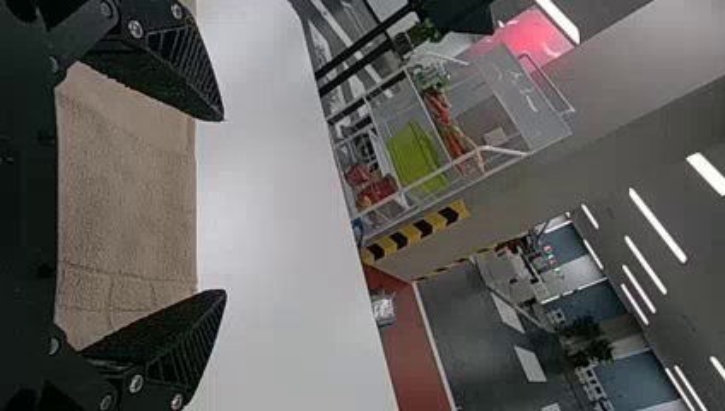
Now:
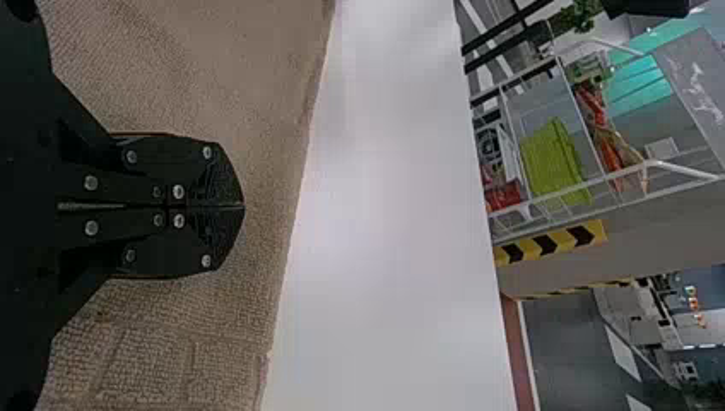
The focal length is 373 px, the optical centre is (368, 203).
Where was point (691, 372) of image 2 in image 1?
[560, 317]
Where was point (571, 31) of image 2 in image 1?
[427, 41]
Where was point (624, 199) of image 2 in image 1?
[470, 179]
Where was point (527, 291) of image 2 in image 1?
[418, 273]
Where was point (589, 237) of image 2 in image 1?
[455, 215]
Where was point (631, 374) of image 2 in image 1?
[517, 328]
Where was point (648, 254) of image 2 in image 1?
[501, 222]
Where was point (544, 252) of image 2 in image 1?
[424, 235]
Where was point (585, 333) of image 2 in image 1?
[475, 301]
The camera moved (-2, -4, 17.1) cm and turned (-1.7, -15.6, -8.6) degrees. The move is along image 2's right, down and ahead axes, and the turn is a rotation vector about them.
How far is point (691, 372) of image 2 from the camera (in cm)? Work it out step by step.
Same point in image 1: (560, 317)
Lens distortion: small
With the camera's turn undone = (560, 317) rotated by (1.7, 15.6, 8.6) degrees = (686, 368)
Disparity in x = 686 - 691 = -5 px, too small to triangulate
Depth ≈ 854.9 cm
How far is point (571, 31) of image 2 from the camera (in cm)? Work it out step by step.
Same point in image 1: (427, 41)
Lens distortion: small
With the camera's turn undone = (427, 41) rotated by (1.7, 15.6, 8.6) degrees = (568, 31)
Disparity in x = 568 - 571 = -3 px, too small to triangulate
Depth ≈ 926.8 cm
